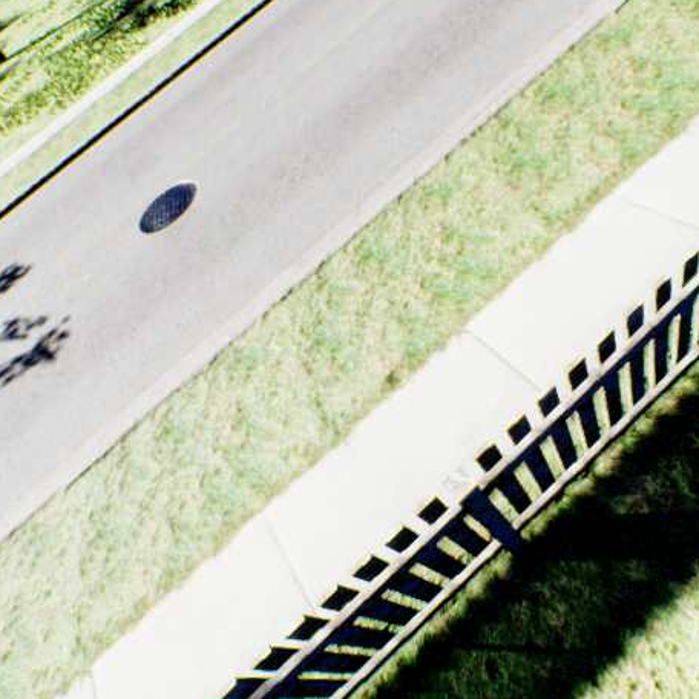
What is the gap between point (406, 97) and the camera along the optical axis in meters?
6.68

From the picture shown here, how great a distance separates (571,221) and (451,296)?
1231mm

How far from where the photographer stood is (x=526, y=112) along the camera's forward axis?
17.0 ft

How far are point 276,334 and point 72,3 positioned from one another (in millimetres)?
28363

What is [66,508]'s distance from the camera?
17.2 feet

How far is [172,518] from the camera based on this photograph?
4504 mm

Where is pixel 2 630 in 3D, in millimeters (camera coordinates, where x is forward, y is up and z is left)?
(4766, -2524, 3069)

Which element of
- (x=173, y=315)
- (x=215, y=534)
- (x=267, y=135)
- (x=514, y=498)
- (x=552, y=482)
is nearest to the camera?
(x=514, y=498)

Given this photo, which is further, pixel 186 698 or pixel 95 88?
pixel 95 88

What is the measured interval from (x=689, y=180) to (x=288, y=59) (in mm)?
7846

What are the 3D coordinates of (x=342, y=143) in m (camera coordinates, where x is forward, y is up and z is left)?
(6.81, 2.84, 0.06)

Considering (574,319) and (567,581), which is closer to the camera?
(567,581)

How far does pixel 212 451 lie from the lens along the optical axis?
4711 millimetres

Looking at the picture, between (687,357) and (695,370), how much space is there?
0.31 meters

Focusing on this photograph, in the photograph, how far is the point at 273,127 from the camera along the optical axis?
8.02 m

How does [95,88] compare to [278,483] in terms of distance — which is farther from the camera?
[95,88]

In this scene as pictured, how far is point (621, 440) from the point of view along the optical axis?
3.10 metres

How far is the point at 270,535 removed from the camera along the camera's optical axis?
12.9ft

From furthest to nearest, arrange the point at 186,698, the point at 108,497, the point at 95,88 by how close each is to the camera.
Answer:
1. the point at 95,88
2. the point at 108,497
3. the point at 186,698

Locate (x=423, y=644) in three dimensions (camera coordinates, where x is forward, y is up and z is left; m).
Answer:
(3.08, -1.87, -0.49)

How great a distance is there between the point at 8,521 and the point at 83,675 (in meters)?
2.43

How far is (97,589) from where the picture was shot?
4.49 meters

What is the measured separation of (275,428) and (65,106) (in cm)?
1438
